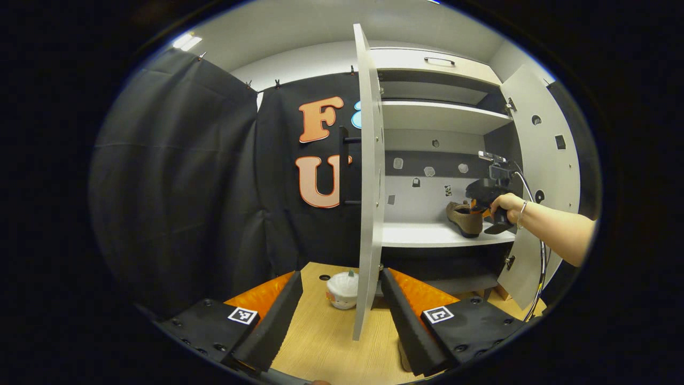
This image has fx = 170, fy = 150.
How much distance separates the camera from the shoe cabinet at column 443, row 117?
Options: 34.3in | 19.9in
19.9in
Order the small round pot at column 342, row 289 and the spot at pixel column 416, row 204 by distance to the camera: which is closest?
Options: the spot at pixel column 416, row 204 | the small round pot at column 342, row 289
the small round pot at column 342, row 289
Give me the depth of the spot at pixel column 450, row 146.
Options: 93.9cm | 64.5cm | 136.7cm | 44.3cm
64.5cm
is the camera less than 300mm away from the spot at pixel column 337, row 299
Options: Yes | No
No
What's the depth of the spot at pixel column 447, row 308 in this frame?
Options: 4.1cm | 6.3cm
6.3cm
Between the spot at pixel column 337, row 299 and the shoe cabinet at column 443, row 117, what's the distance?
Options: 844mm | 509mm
844mm
